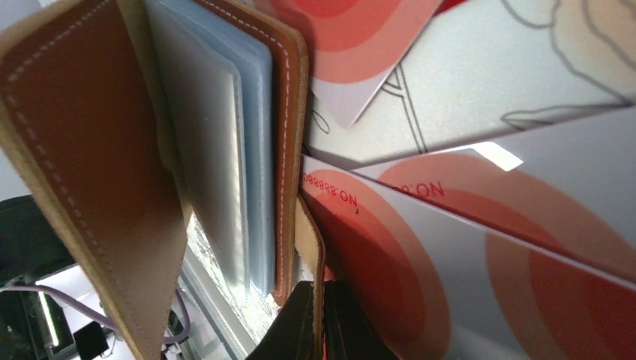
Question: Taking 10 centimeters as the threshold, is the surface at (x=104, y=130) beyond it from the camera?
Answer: No.

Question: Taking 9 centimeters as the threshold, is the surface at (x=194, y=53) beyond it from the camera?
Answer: No.

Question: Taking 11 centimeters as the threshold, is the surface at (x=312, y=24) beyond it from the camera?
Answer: No.

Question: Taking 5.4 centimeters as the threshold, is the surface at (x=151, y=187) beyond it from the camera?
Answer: Yes.

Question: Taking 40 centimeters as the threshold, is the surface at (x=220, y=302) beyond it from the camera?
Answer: No.

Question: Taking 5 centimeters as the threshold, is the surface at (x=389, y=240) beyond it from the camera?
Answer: Yes.

